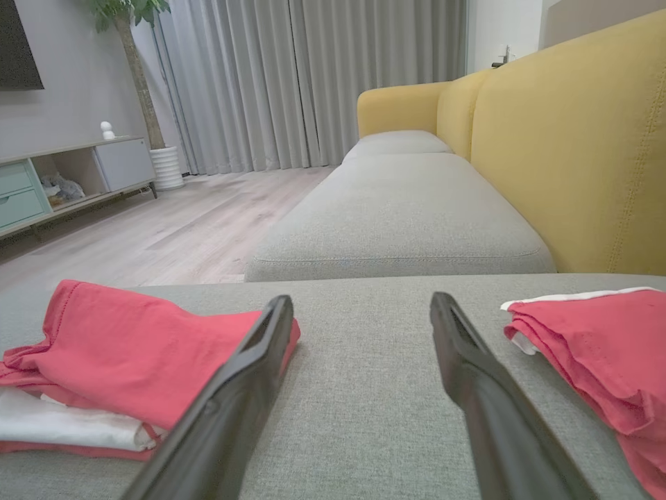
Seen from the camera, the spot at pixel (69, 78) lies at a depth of 2.64 m.
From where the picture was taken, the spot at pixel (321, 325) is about 0.32 m away.
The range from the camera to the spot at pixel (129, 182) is 2.68 m.
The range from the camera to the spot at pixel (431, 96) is 2.52 m.
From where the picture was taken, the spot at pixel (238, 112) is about 3.69 m away.
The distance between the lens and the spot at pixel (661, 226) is 0.44 m.
